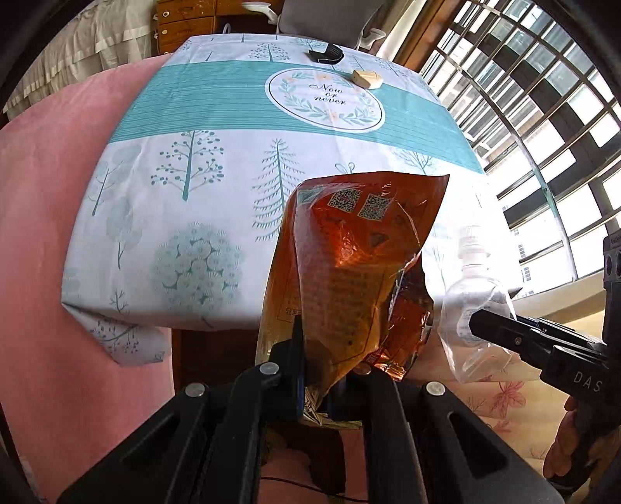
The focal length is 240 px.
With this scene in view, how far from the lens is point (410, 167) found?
0.973ft

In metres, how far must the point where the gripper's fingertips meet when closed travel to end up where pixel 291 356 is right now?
0.046

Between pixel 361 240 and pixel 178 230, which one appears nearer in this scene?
pixel 361 240

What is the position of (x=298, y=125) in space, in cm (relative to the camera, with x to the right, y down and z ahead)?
(-1.5, -17.6, 27.1)

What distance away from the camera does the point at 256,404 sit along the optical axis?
6.0cm

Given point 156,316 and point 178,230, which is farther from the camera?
point 178,230

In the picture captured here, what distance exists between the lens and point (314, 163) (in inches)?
9.99

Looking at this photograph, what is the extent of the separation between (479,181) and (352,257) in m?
0.427

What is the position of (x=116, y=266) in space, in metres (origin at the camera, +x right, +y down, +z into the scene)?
(-0.178, 0.004, 0.167)

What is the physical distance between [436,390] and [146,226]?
24.4 centimetres

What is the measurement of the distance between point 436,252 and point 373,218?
20.9 centimetres

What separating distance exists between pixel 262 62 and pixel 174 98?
0.184 meters

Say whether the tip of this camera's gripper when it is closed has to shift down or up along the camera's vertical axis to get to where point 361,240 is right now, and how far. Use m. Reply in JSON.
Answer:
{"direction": "up", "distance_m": 0.043}

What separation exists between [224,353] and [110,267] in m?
0.667

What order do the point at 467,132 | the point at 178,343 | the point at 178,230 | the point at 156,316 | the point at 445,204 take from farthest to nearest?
the point at 467,132
the point at 178,343
the point at 445,204
the point at 178,230
the point at 156,316

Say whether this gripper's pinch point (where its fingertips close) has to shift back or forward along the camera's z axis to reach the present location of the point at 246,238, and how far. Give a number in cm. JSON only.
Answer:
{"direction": "forward", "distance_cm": 7.6}

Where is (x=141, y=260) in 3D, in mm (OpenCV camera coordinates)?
(-151, -2, 176)

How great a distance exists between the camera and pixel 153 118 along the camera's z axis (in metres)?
0.227

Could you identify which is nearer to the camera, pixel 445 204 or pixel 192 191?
pixel 192 191

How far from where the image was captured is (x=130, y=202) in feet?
0.616

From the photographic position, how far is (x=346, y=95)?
1.068ft

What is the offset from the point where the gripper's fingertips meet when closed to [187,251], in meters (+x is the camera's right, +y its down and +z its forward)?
(-0.107, -0.044, 0.059)

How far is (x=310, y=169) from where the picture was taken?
0.249 m

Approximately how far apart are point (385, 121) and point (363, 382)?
0.380 metres

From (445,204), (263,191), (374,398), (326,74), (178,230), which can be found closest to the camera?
(374,398)

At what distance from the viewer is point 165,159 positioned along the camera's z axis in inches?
8.33

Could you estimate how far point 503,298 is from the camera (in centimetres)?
12.6
